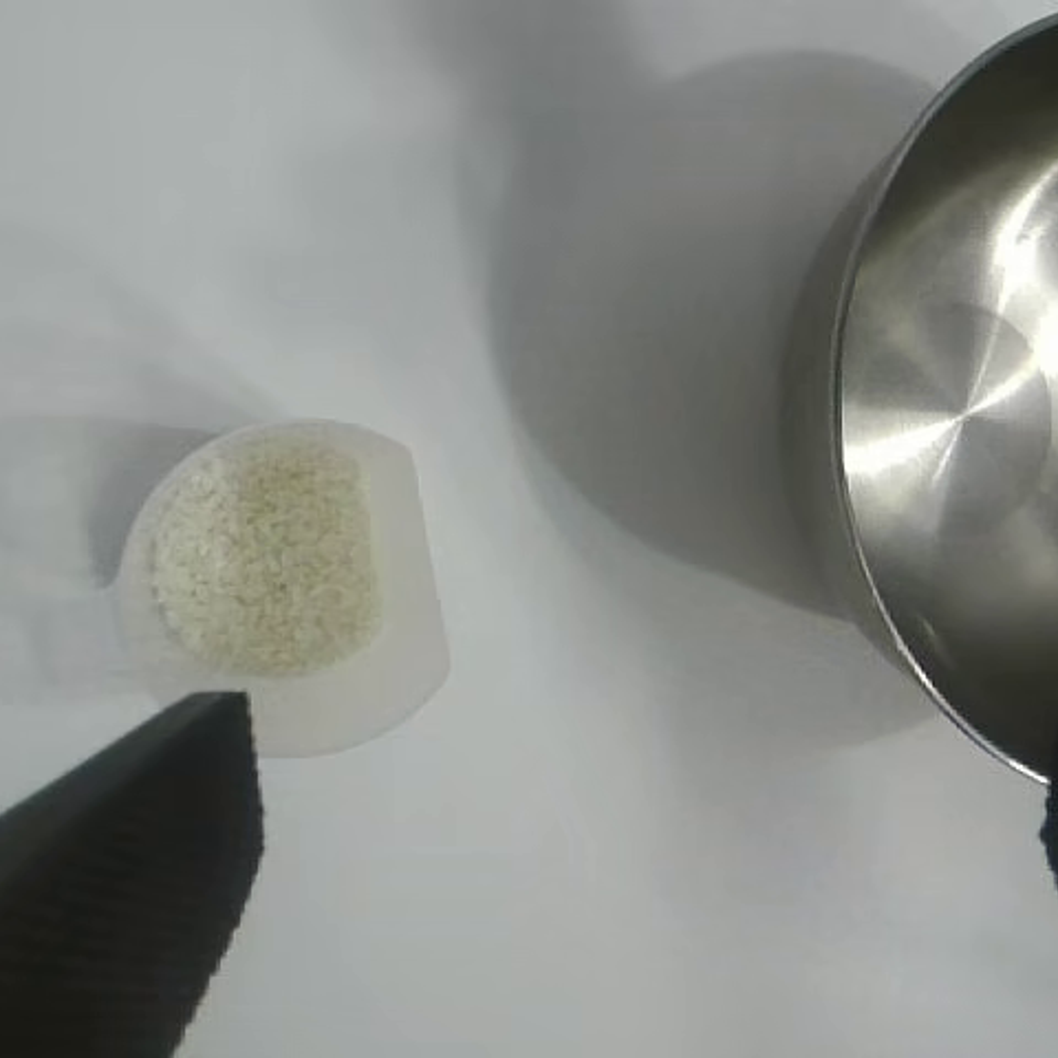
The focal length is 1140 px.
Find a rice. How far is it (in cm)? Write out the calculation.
Position in the image: (263, 538)
Endpoints: (247, 443), (277, 675)
Apparent span = sqrt((277 - 247)^2 + (675 - 443)^2) = 234 px
True span: about 6.0 cm
Distance = focal length * true span / apparent span = 1140 * 6.0 / 234 = 29.2 cm
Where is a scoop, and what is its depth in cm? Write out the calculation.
Position in the image: (327, 710)
Endpoints: (244, 427), (304, 755)
Apparent span = sqrt((304 - 244)^2 + (755 - 427)^2) = 333 px
True span: about 8.4 cm
Distance = focal length * true span / apparent span = 1140 * 8.4 / 333 = 28.8 cm
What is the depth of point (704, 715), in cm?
36.8
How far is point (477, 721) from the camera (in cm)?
33.8
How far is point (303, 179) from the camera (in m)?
0.314
